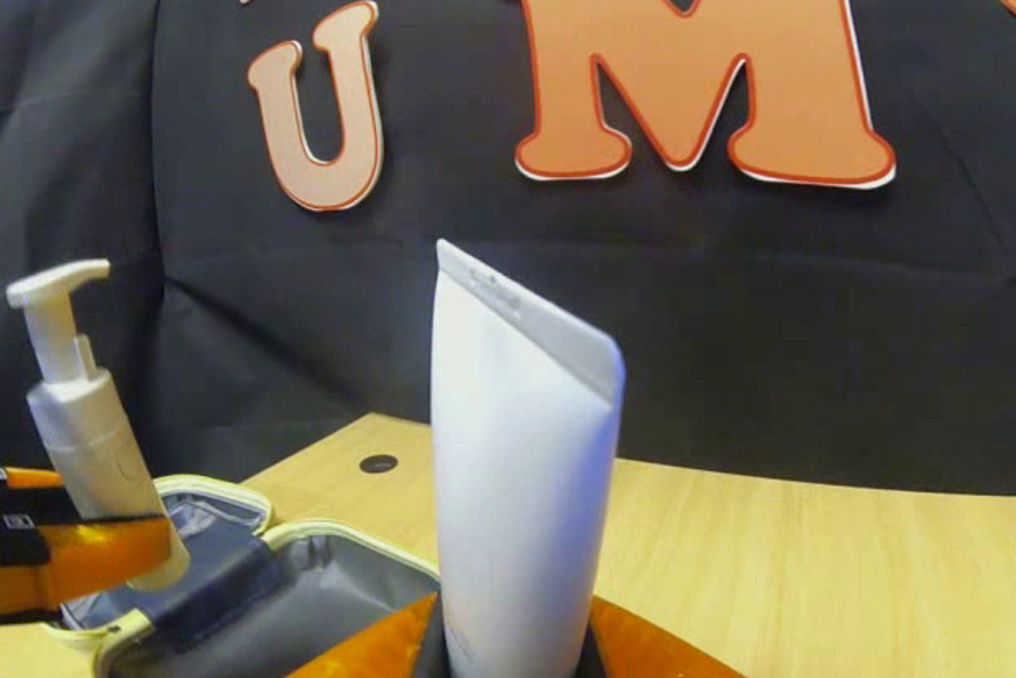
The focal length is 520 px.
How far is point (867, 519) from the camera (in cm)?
42.9
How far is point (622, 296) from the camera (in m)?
0.491
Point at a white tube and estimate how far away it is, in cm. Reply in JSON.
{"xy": [527, 371], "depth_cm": 8.1}
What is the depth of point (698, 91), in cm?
35.7
